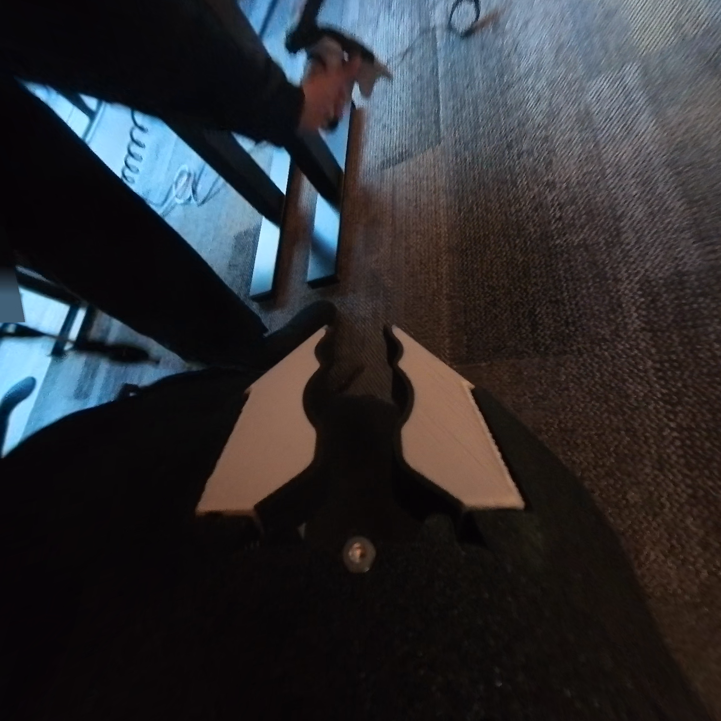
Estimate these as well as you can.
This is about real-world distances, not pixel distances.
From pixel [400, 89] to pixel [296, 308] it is 622 mm.
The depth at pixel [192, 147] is 644 mm.
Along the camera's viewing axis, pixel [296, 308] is 719 mm out.
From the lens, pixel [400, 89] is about 770 mm away.
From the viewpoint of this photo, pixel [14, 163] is 318 mm away.
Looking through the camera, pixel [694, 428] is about 345 mm away.
